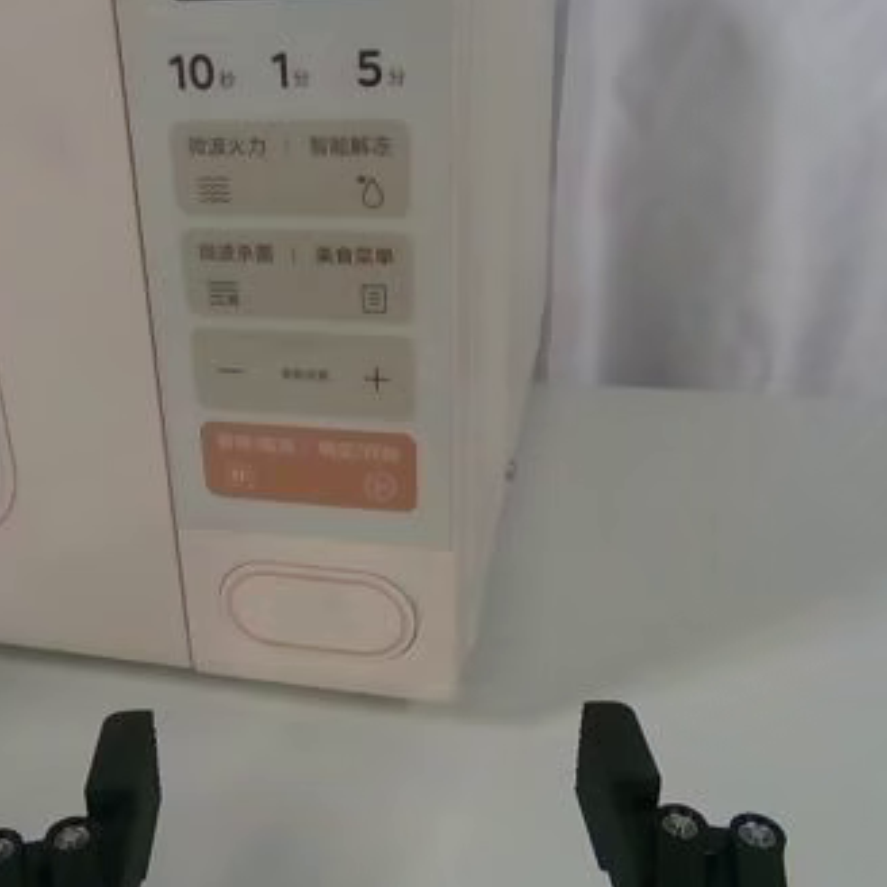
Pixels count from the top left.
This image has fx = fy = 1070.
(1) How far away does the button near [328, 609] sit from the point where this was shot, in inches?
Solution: 12.0 in.
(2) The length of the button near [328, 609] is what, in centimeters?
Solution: 5.6 cm.
